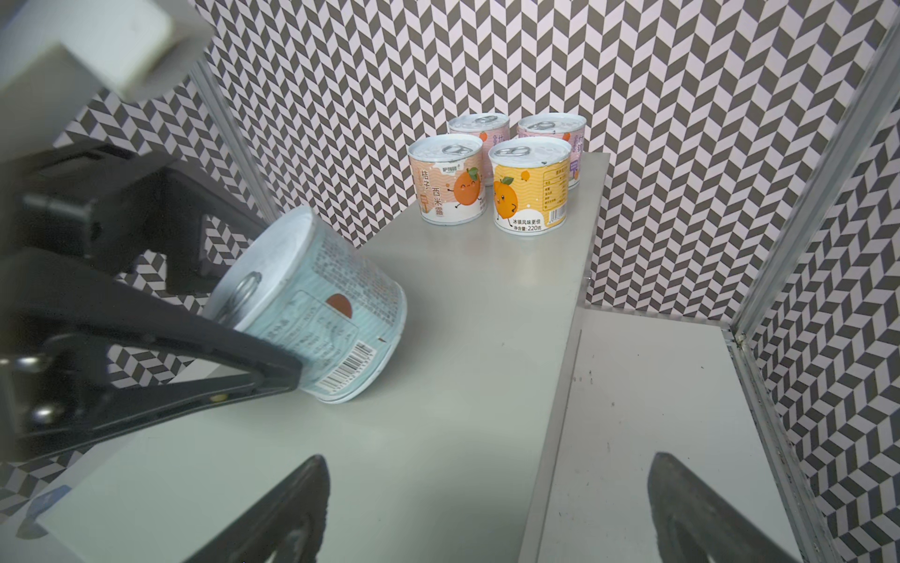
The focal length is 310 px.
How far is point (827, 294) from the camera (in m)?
0.474
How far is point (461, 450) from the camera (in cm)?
15.0
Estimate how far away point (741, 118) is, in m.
0.477
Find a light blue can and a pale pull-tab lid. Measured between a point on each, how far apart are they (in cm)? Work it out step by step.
Light blue can: at (301, 294), depth ≈ 12.6 cm
Pale pull-tab lid: at (245, 290), depth ≈ 13.4 cm
Difference across the image ≈ 2.9 cm
Depth difference = 13.4 − 12.6 = 0.8 cm
Total distance = √(difference across the image² + depth difference²) = √(2.9² + 0.8²) = 3.0 cm
